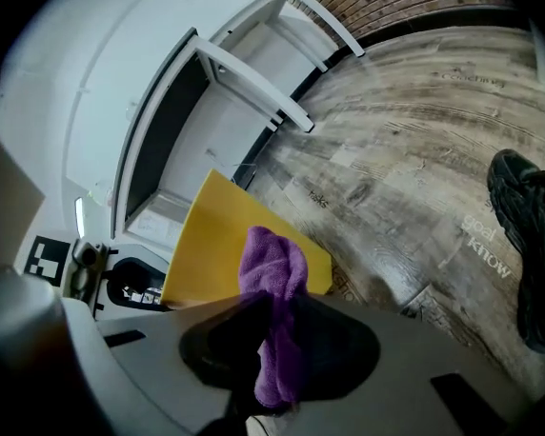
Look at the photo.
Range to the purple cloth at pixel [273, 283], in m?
approximately 0.106 meters

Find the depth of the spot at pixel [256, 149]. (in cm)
approximately 133.8 centimeters

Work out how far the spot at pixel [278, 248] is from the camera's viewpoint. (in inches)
approximately 4.7 inches

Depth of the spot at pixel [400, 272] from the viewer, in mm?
approximately 181 millimeters

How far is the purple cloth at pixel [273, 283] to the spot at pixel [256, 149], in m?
approximately 1.435 meters

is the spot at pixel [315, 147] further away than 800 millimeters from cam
no

